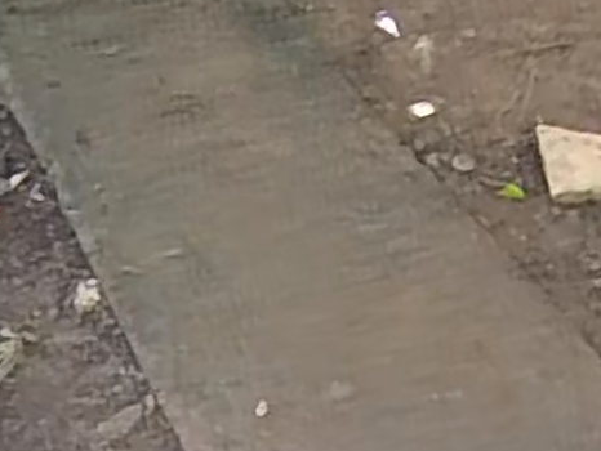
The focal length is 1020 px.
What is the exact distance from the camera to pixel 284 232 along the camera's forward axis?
145.0cm

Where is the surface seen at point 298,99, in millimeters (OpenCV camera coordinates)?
(-4, -203, 1654)

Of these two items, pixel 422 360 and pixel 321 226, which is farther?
pixel 321 226

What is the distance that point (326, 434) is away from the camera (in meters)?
1.245

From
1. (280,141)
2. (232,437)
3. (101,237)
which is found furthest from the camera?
(280,141)

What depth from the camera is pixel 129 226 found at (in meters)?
1.446

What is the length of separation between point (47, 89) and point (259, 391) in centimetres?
65.2

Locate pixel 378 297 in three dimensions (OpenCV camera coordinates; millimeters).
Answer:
(104, 96, 1393)

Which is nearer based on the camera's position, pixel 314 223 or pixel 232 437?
pixel 232 437

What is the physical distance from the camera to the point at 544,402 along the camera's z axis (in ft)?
4.245

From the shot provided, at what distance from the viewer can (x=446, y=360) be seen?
52.35 inches

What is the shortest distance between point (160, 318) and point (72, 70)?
514mm

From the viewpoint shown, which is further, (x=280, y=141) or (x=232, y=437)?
(x=280, y=141)

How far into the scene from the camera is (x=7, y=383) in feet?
4.260

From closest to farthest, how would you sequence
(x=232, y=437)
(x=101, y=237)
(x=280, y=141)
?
1. (x=232, y=437)
2. (x=101, y=237)
3. (x=280, y=141)

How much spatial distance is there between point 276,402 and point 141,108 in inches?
22.96

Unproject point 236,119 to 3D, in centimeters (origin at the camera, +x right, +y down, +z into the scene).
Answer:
(-10.1, -16.8, 161.1)

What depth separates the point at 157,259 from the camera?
1.406 meters

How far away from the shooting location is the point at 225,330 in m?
1.330

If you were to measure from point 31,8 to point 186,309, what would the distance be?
731 mm

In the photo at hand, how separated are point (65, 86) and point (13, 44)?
0.134 m

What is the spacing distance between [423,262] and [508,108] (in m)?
0.358

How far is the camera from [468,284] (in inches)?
55.85
